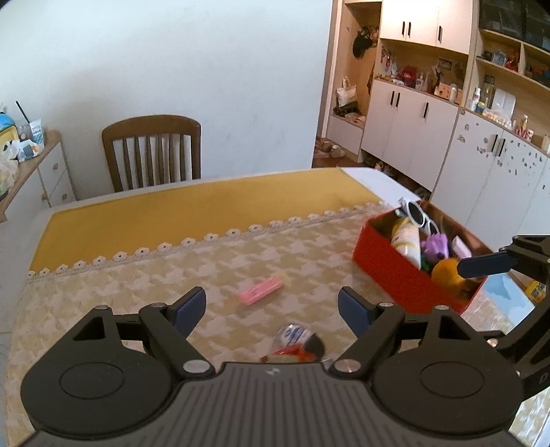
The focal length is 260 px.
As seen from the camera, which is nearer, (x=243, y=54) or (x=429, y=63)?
(x=243, y=54)

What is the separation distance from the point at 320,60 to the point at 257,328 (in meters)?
1.278

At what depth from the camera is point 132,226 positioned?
37.4cm

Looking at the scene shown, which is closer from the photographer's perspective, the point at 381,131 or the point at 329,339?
the point at 329,339

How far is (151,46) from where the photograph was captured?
28.95 inches

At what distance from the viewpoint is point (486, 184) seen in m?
1.377

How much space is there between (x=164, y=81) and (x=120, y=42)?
0.271 metres

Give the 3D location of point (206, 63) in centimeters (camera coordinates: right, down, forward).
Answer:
(-27.6, -68.7, 88.3)

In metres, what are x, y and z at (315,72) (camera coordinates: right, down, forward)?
(0.216, -0.785, 1.107)

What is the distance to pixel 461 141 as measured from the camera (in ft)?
4.875

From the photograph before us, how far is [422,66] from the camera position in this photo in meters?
1.811

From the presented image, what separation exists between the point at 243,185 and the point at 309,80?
93.8 cm

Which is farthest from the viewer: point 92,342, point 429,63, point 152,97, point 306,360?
point 429,63

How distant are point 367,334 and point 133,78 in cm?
111.5

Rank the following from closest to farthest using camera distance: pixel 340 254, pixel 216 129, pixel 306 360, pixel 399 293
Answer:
pixel 306 360 < pixel 399 293 < pixel 340 254 < pixel 216 129

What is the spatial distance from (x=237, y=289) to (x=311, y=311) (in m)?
0.091

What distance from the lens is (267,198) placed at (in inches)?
18.45

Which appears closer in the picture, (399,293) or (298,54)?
(399,293)

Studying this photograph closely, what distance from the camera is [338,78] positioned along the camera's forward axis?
8.461ft

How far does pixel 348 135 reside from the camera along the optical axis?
266.9cm

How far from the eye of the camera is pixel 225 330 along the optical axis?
25.4 centimetres

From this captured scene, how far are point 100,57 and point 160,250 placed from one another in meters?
0.919

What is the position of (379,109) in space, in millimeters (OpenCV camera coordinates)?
(1035, -1168, 2154)
